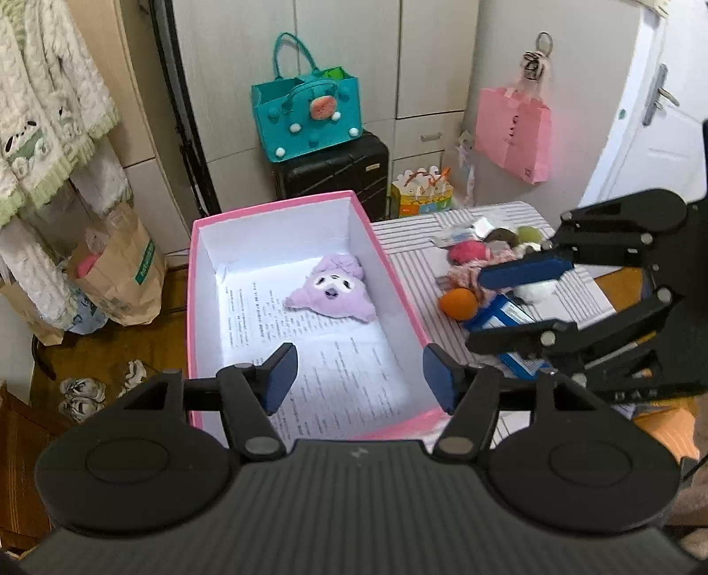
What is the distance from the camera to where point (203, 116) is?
832mm

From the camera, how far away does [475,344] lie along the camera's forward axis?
0.168 m

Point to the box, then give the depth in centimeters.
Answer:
(380, 281), 36.8 centimeters

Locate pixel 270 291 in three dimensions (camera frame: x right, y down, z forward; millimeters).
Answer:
(-115, 24, 432)

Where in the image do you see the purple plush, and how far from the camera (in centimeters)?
(330, 292), 39.3 centimeters

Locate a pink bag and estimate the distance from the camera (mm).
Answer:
(513, 128), 945 mm

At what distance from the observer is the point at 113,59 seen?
2.044 feet

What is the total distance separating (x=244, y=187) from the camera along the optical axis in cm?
107.8

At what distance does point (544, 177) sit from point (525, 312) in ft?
2.437

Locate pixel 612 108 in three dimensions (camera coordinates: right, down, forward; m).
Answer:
(0.693, -0.447, 0.608)

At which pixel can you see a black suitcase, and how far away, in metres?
(336, 173), 0.935 metres

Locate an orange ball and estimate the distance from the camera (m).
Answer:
[458,304], 0.396 m

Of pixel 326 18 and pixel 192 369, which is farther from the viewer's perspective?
pixel 326 18

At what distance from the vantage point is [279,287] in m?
0.438

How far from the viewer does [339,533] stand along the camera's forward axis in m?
0.038

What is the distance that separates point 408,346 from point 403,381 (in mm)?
59

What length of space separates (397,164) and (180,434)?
1.364 meters

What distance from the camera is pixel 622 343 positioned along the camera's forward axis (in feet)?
0.356

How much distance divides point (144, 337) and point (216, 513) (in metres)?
1.339

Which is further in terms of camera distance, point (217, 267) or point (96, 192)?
point (96, 192)

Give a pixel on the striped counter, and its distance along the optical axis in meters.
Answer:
(412, 239), 0.511 meters

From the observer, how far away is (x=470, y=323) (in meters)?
0.401

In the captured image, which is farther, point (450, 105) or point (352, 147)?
point (450, 105)
